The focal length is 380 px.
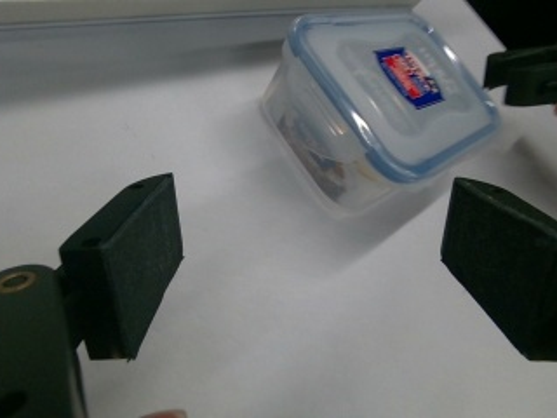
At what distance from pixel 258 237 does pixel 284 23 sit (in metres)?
0.16

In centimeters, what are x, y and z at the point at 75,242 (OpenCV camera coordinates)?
(-3.7, 0.6, 7.1)

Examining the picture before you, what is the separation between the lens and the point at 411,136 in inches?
6.48

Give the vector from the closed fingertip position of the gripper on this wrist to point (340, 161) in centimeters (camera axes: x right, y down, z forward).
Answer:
(2.0, -1.7, 5.9)

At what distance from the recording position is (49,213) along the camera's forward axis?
0.438ft

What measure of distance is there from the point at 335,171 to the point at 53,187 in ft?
0.38

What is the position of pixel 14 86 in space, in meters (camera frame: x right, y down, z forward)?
(-0.103, -0.048, 0.149)

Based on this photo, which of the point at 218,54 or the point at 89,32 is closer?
the point at 89,32

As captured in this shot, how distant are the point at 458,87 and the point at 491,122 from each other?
0.03 metres

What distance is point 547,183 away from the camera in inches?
12.68

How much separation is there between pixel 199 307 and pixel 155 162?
0.06m

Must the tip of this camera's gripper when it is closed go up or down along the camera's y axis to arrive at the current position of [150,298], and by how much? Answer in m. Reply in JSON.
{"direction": "down", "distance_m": 0.025}

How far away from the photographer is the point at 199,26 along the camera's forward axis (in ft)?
0.70

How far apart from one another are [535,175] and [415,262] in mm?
196

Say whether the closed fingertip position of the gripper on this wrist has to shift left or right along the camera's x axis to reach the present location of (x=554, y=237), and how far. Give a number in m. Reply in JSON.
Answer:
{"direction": "right", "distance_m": 0.047}

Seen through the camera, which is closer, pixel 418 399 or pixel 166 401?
pixel 166 401

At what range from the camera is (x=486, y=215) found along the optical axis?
90 mm

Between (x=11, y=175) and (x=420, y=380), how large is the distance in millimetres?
186

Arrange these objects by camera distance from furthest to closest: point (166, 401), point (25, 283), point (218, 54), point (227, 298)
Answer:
1. point (218, 54)
2. point (227, 298)
3. point (166, 401)
4. point (25, 283)

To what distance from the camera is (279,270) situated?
164mm

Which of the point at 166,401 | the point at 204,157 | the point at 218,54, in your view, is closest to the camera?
the point at 166,401

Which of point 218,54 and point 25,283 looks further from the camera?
point 218,54

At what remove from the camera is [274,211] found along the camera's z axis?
0.18 meters

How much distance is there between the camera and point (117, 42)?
0.594 feet

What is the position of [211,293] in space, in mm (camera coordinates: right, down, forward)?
(-26, 33, 146)

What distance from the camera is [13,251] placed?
12.3cm

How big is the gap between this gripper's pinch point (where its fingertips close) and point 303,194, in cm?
8.4
